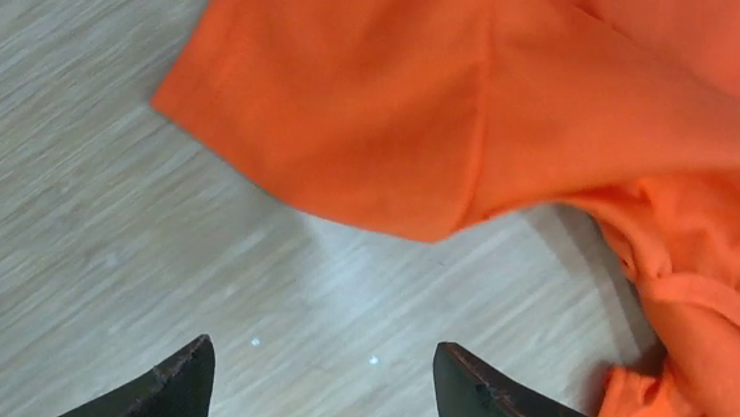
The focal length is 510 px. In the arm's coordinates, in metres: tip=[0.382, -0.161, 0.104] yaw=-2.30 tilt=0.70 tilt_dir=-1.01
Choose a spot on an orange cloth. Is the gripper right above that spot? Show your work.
Orange cloth: pixel (411, 103)
Going straight down, the gripper lands at: (284, 285)
Offset right in the image ≈ 0.045 m
Offset up in the image ≈ 0.076 m
Image right, in the arm's axes = (cos(yaw), sin(yaw)) = (cos(-2.30), sin(-2.30)) = (-0.666, -0.746)
Image up, in the arm's axes = (-sin(yaw), cos(yaw)) = (0.746, -0.666)
Move = offset right × image right + offset up × image up = 0.045 × (-0.666, -0.746) + 0.076 × (0.746, -0.666) = (0.027, -0.084) m
Goal = tip + move = (0.382, -0.161) + (0.027, -0.084) = (0.409, -0.245) m
Distance to move = √(0.027² + (-0.084)²) = 0.088 m
Lined up (within 0.02 m)? 0.088 ≥ 0.02, so no
